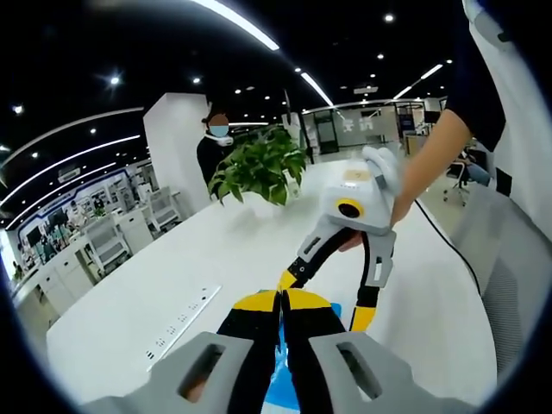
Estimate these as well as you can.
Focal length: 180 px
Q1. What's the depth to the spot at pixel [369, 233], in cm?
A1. The depth is 18 cm.

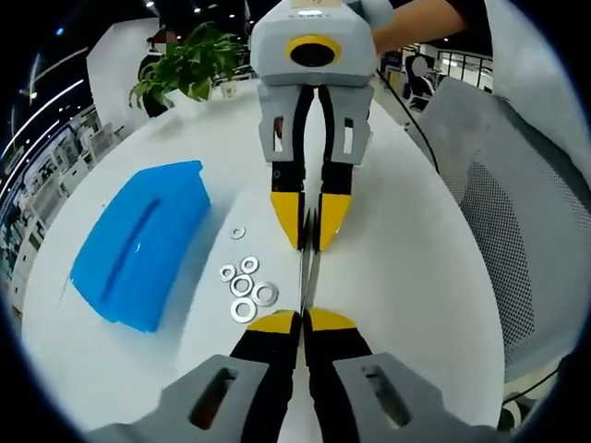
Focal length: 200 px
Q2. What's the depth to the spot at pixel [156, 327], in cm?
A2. The depth is 11 cm.

